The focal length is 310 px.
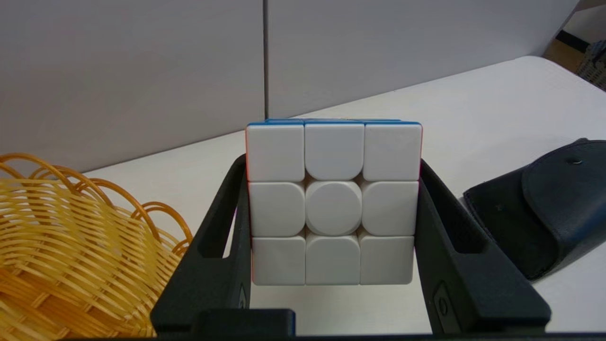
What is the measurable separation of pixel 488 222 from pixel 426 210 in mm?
154

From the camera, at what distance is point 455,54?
341 mm

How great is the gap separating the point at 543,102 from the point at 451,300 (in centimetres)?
37.4

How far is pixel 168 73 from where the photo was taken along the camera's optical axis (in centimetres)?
20.9

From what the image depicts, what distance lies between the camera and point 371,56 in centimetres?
28.4

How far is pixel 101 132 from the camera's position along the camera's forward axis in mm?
215

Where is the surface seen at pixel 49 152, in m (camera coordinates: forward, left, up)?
(0.208, 0.177, 0.015)

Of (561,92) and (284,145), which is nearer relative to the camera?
(284,145)

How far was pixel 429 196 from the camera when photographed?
103mm

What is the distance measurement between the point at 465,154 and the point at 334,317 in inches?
7.68

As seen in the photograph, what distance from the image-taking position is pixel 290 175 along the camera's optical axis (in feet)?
0.346

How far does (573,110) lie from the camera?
1.120ft

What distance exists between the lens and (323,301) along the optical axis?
0.187 meters

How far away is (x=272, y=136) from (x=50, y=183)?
0.496ft

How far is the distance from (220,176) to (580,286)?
10.54 inches

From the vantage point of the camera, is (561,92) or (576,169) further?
(561,92)

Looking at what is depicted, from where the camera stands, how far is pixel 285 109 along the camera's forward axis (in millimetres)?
283

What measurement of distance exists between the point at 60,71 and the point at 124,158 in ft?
0.256

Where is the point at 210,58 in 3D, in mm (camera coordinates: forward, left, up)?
(215, 69, 82)

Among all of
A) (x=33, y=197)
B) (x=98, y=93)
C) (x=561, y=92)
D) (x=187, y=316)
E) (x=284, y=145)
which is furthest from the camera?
(x=561, y=92)

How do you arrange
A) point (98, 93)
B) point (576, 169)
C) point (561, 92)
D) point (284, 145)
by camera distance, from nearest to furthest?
point (284, 145), point (98, 93), point (576, 169), point (561, 92)

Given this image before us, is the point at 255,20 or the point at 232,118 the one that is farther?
the point at 232,118

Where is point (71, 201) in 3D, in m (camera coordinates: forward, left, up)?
(0.170, 0.133, -0.015)
